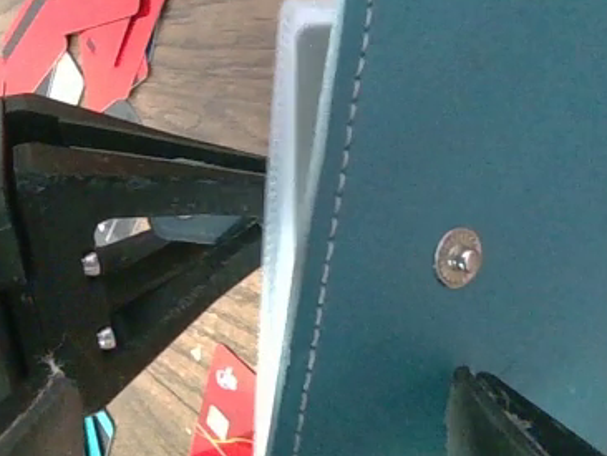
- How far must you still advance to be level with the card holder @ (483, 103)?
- 1.9 cm
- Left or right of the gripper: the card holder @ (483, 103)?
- right
